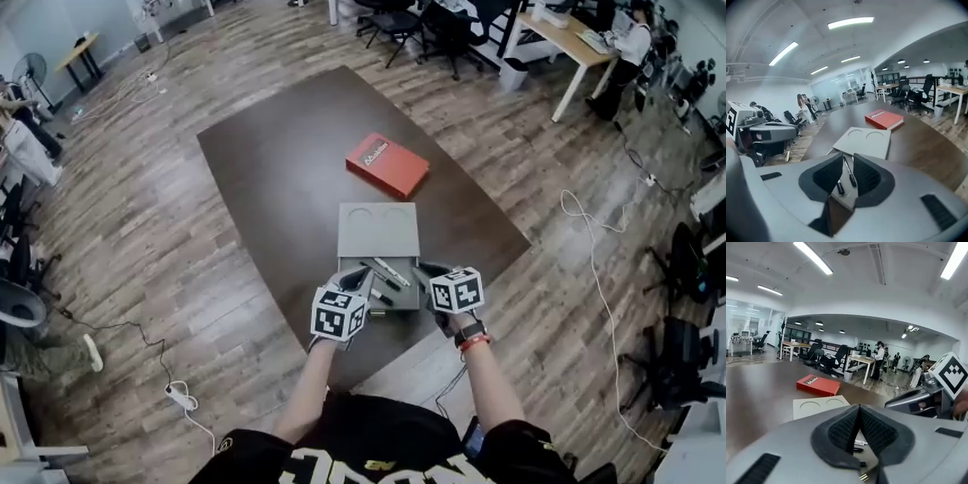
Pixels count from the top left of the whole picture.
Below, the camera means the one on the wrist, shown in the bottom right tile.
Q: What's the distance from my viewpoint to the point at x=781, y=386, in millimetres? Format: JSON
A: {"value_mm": 446}
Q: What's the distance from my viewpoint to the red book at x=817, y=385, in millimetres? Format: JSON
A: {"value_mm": 504}
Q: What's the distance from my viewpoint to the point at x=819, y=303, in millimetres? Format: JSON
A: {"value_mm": 2991}
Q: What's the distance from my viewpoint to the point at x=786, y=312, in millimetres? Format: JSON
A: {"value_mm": 3805}
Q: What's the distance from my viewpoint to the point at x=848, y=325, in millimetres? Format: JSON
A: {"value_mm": 4832}
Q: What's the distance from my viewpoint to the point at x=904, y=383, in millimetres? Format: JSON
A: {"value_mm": 3243}
